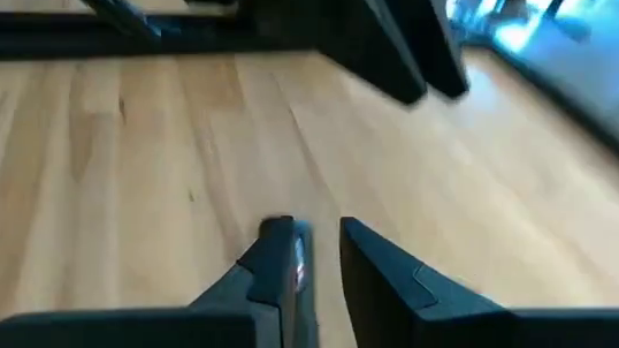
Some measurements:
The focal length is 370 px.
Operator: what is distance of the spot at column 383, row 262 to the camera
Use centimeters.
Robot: 7.7
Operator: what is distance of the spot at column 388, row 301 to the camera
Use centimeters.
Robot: 6.7
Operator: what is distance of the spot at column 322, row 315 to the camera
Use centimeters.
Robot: 25.4
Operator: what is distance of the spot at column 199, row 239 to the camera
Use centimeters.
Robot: 27.6
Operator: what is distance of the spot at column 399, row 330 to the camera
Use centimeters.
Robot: 6.3
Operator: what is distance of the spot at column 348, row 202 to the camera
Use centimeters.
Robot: 32.8
